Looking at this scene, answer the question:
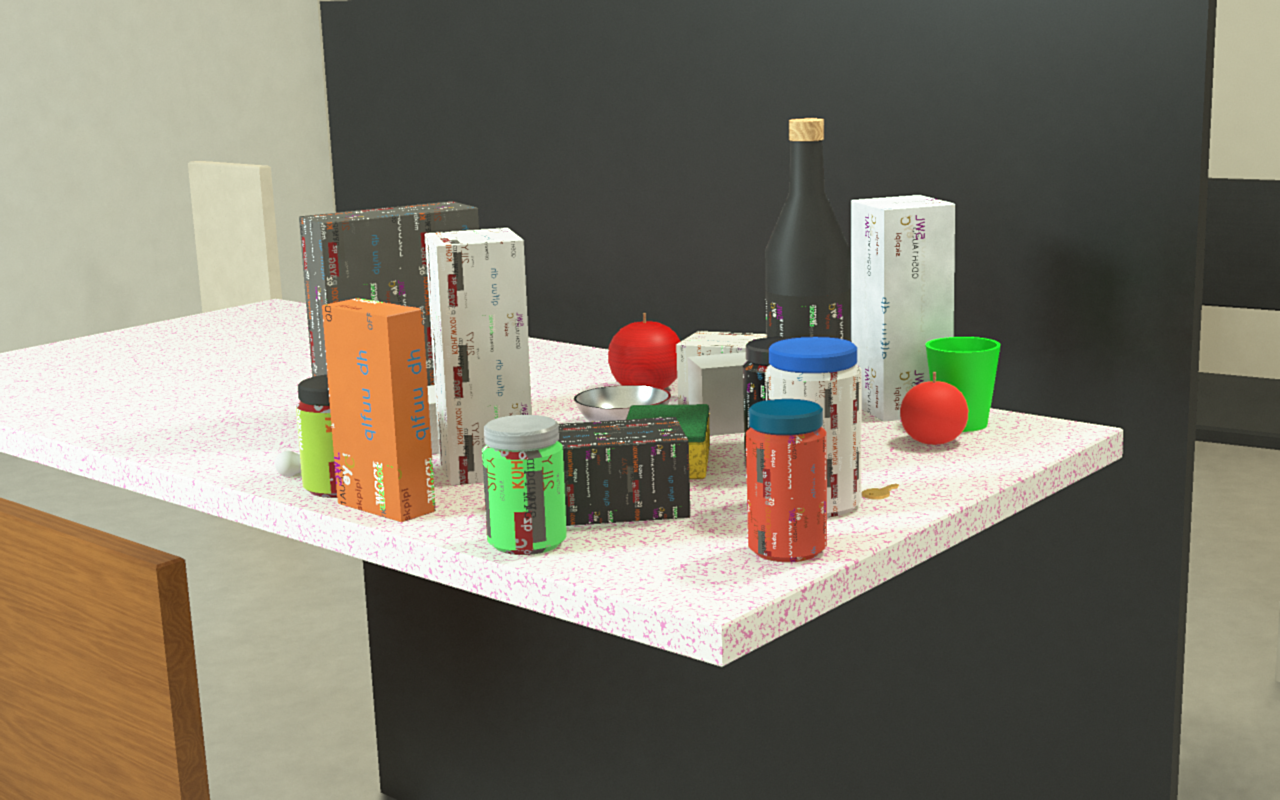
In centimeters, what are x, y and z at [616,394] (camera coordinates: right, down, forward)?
(-2.4, -0.6, 168.4)

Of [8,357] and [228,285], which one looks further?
[228,285]

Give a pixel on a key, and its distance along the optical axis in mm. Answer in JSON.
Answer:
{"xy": [879, 492], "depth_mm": 1403}

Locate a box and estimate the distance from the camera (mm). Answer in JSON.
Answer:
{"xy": [476, 341], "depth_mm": 1447}

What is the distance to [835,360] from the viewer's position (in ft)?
4.33

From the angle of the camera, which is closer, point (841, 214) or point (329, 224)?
point (329, 224)

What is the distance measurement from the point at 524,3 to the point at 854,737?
1.01 m

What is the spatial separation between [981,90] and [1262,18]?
9.528 feet

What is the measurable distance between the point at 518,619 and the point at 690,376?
868 mm

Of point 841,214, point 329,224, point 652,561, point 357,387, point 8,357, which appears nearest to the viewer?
point 652,561

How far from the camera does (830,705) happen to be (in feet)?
6.74

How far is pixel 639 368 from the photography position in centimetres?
174.2

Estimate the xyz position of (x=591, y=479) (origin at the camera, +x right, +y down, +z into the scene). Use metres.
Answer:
(-0.039, 0.064, 1.345)

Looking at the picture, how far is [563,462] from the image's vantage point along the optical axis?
4.392ft

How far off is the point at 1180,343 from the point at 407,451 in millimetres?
791

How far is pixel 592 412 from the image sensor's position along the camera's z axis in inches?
63.35

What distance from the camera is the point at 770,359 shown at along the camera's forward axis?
4.415 feet

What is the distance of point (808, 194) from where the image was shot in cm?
147.9

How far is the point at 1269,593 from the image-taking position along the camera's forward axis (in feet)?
11.26
